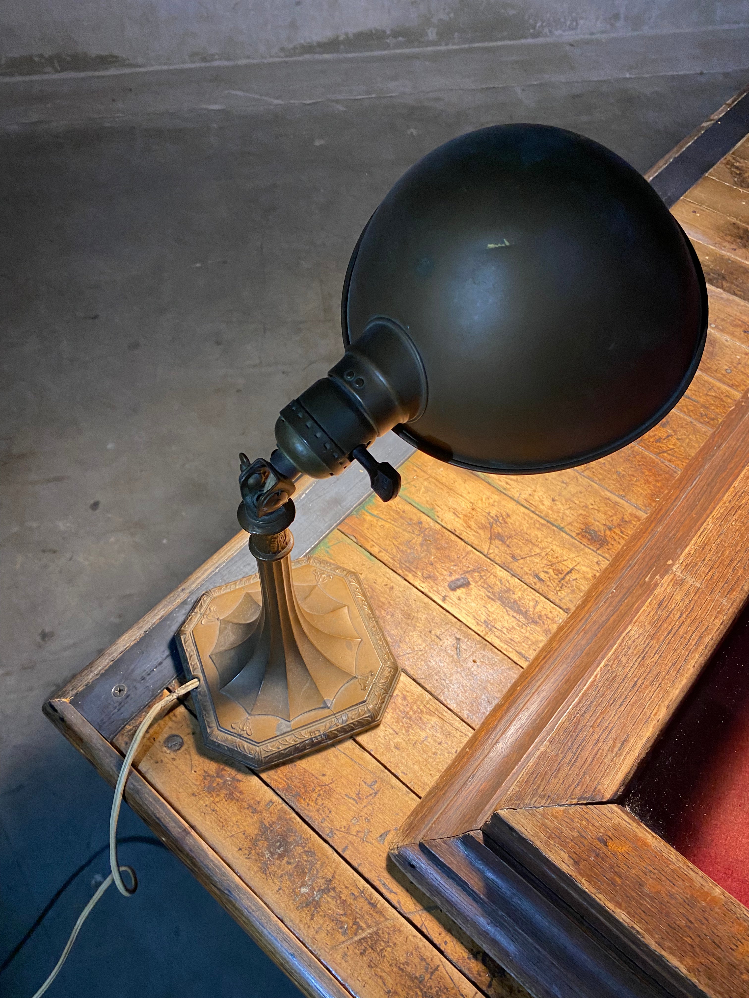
real distance the spot at pixel (x=352, y=373) to the spot at pixel (x=522, y=222): 103 mm
measured depth of the desk lamp at pixel (x=467, y=379): 483 mm
direct distance the desk lamp at pixel (x=467, y=379)–the spot at pixel (x=612, y=287): 75 mm
measured depth of the spot at pixel (x=522, y=222): 468 mm
